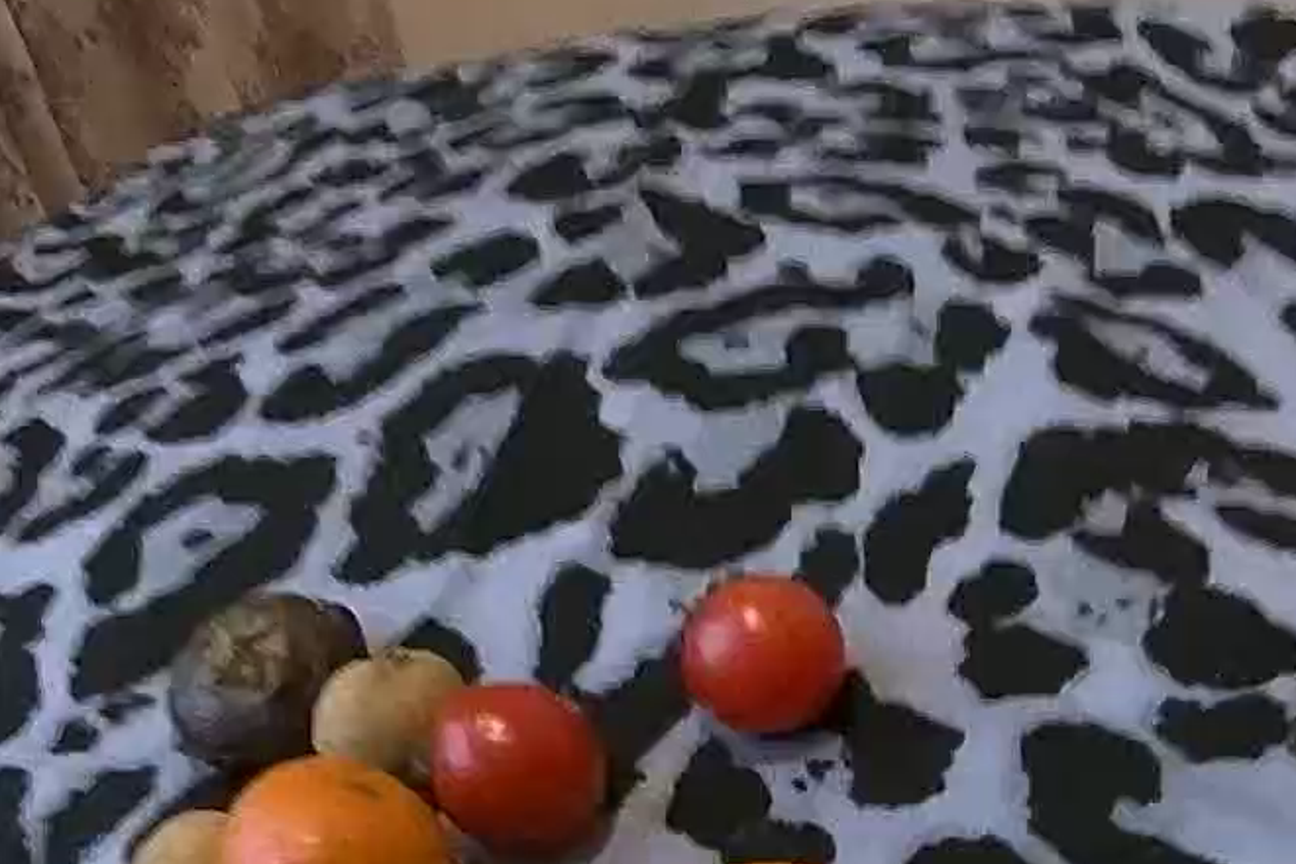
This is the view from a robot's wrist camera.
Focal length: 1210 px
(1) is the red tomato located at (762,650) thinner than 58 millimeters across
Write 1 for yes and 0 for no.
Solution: 1
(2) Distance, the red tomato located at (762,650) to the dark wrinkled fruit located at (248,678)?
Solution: 96 millimeters
